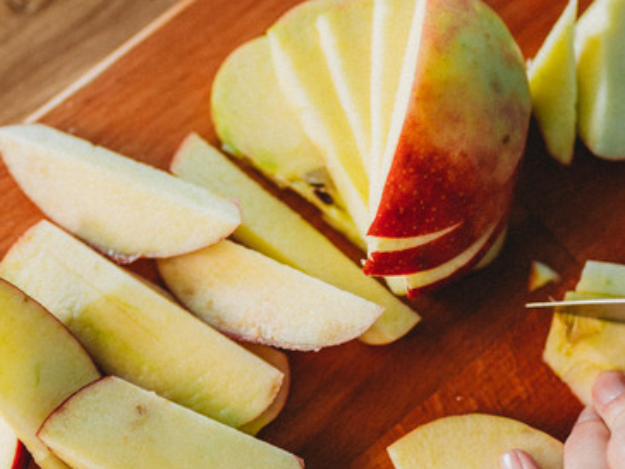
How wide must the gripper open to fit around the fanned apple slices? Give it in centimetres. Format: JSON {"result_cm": 7.2}
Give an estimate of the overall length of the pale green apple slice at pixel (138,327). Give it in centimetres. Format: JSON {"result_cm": 7.6}
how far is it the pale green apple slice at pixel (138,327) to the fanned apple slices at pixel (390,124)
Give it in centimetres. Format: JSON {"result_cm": 8.1}
